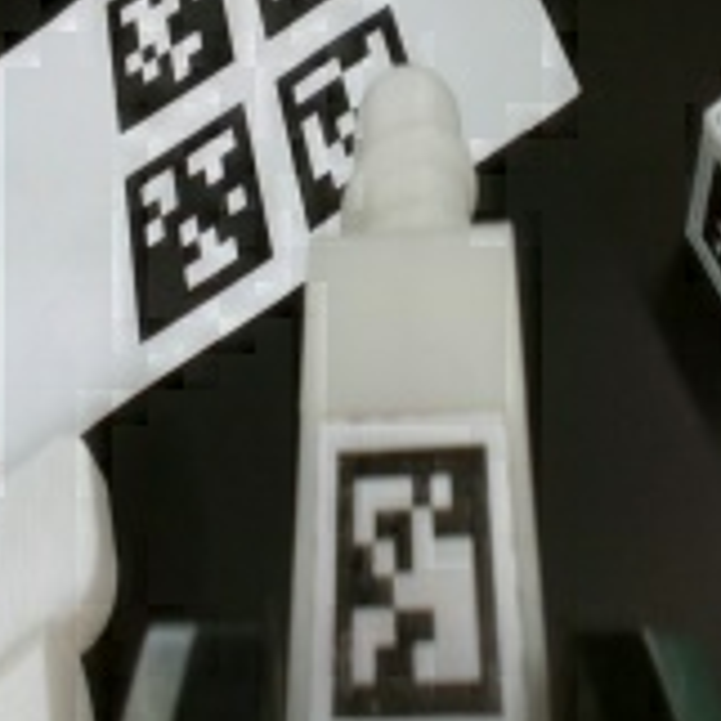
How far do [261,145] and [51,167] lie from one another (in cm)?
8.8

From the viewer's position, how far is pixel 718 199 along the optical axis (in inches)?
7.79

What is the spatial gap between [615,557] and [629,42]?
0.11 metres

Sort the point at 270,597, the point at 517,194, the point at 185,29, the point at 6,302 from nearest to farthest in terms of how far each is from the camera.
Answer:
the point at 270,597
the point at 517,194
the point at 6,302
the point at 185,29

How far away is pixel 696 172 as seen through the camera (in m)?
0.22

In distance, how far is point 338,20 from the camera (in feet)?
0.91

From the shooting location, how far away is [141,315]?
0.25m

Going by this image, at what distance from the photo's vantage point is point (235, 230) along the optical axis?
25.2 cm

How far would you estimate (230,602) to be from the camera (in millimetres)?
207

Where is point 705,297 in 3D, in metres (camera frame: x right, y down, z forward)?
(0.103, -0.011, 0.209)

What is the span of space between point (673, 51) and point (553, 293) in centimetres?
7.2

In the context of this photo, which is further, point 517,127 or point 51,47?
point 51,47

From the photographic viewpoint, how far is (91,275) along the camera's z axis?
0.26 metres

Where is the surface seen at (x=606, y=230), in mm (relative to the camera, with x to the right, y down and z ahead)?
(78, -23, 223)

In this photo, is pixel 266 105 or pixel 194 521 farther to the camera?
pixel 266 105

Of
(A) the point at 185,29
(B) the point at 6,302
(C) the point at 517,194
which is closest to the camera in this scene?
(C) the point at 517,194

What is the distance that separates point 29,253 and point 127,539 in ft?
0.29

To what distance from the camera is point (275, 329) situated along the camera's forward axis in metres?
0.23

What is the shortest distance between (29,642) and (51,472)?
33mm

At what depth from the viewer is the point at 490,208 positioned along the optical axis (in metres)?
0.23

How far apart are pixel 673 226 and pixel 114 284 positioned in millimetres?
190

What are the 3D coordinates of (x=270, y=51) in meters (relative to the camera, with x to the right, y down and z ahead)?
(-0.036, -0.069, 0.279)

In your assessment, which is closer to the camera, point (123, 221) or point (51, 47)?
point (123, 221)
